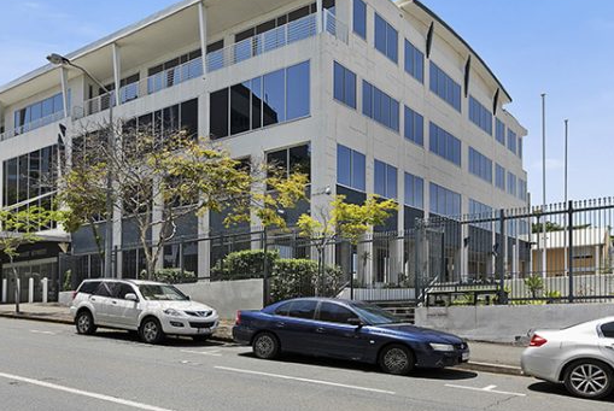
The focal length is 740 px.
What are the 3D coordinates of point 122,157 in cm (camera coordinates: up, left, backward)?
(154, 588, -2358)

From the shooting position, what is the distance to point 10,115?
46307 mm

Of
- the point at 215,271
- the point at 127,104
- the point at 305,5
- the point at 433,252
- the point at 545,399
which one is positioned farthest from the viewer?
the point at 127,104

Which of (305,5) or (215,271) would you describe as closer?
(215,271)

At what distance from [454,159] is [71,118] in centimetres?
1976

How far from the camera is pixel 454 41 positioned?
3856 cm

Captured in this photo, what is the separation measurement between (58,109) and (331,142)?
21.1 metres

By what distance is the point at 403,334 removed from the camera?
42.1 feet

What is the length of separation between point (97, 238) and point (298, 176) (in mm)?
8323

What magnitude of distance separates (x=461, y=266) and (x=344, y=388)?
894 cm

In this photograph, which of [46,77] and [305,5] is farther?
[46,77]

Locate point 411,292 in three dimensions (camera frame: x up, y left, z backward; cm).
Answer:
(-268, -324, -2316)

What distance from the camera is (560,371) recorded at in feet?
36.0

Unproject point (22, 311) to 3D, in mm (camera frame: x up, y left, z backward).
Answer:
(-3932, 10565, -27674)

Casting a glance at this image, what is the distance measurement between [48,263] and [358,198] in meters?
19.0

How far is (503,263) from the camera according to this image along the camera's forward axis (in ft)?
59.1

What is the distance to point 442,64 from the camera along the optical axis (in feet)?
124

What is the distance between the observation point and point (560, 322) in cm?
1639

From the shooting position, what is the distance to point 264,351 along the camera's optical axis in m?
14.5

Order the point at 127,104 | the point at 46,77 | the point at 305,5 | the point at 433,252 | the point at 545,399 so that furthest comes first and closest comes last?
the point at 46,77
the point at 127,104
the point at 305,5
the point at 433,252
the point at 545,399

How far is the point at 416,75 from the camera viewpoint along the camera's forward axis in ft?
113

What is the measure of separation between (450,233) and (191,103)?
1525 cm

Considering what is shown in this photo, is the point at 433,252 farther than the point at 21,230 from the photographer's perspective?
No
